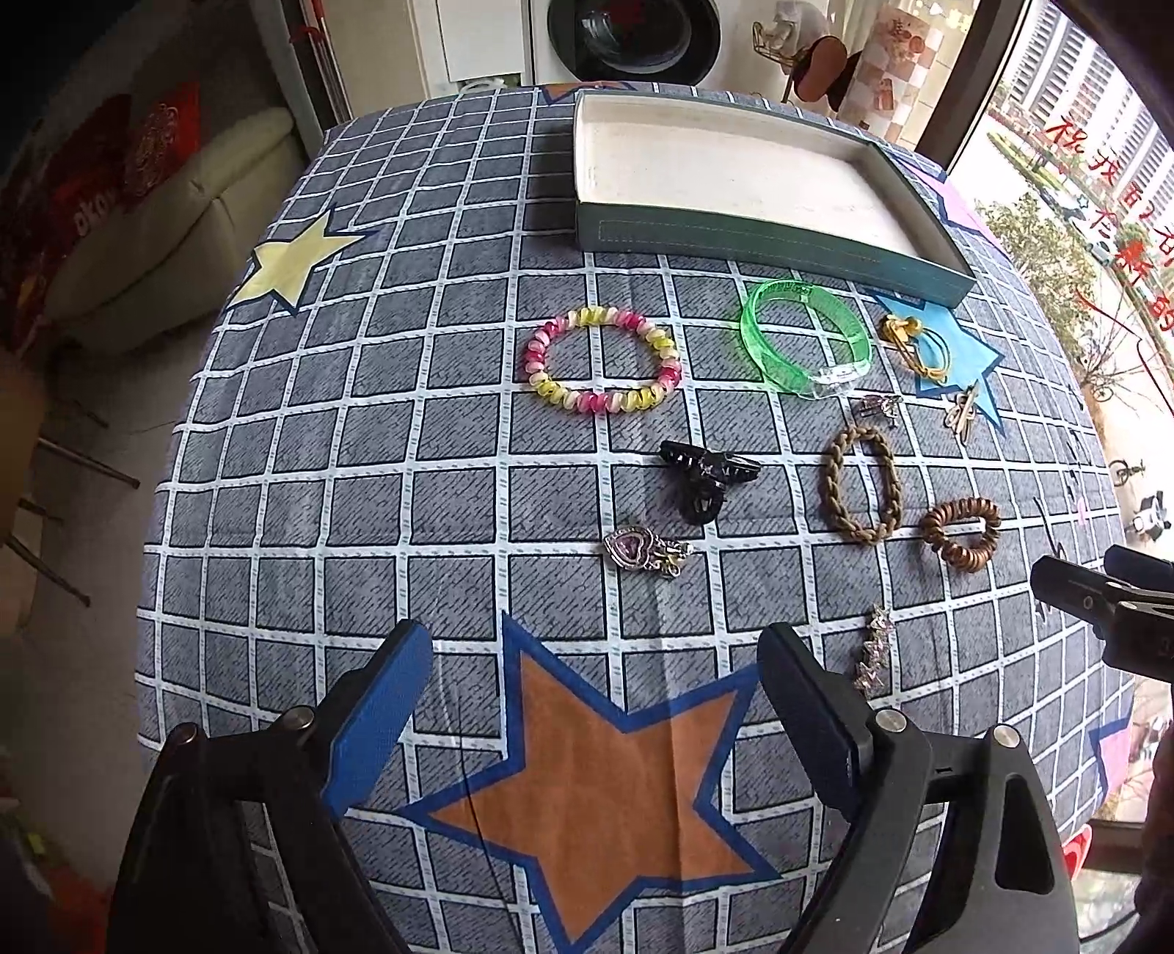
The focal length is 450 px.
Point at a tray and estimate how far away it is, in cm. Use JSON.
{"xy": [679, 177], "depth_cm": 26.3}
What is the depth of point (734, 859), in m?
0.138
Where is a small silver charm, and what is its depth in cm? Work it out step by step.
Position in the image: (633, 548)
Edges: (603, 542), (686, 557)
Apparent size = sqrt((686 - 603)^2 + (557 - 542)^2) = 84 px
True size: about 3.3 cm
Depth = focal length * true size / apparent size = 450 * 3.3 / 84 = 17.7 cm
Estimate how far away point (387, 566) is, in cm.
17.5
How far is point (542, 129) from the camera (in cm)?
29.5
